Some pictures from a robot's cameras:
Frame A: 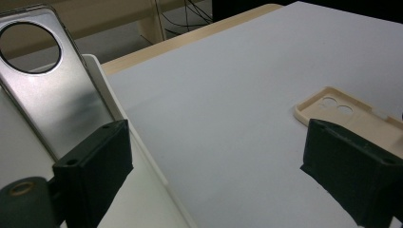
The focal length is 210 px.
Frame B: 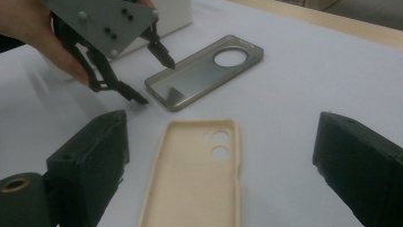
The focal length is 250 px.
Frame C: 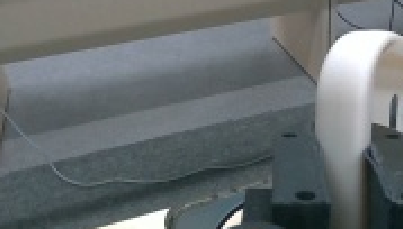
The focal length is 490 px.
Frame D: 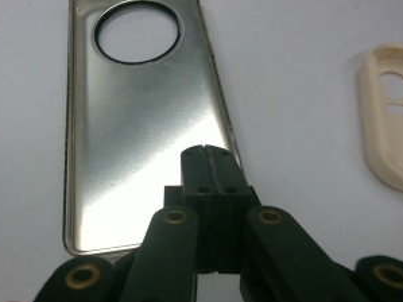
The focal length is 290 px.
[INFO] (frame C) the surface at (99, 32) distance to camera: 1587 mm
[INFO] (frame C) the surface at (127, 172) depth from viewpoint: 1596 mm
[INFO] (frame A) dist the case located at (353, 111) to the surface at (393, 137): 50 mm
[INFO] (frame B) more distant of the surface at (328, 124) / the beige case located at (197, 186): the beige case located at (197, 186)
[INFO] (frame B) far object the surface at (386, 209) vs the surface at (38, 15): the surface at (38, 15)
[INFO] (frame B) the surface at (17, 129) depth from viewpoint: 314 mm
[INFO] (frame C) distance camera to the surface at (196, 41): 2365 mm
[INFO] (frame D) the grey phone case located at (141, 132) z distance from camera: 151 mm
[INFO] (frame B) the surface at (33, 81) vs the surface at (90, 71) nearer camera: the surface at (90, 71)
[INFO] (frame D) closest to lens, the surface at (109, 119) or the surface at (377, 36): the surface at (109, 119)
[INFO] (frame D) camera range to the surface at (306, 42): 183 mm
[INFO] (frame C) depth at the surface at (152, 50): 2344 mm
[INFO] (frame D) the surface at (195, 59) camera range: 174 mm
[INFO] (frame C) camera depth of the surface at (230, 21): 1646 mm
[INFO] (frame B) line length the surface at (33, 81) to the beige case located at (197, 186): 338 mm
